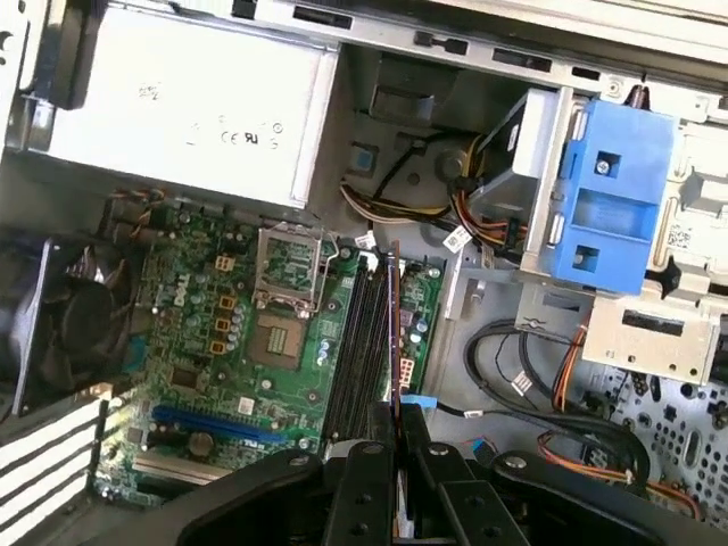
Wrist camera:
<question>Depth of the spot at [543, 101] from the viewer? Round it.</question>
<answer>about 21 centimeters</answer>
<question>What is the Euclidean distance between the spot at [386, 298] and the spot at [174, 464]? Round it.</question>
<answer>about 21 centimeters</answer>
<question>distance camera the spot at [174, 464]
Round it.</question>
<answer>about 36 centimeters</answer>
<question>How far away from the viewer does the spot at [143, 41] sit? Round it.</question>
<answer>about 21 centimeters</answer>
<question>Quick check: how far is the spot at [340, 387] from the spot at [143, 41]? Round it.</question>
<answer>about 26 centimeters</answer>
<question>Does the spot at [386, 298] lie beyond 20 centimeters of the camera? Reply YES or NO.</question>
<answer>YES</answer>
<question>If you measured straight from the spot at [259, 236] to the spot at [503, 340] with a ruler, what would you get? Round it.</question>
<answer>about 21 centimeters</answer>
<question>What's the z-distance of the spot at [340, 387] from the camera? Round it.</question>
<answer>about 36 centimeters</answer>
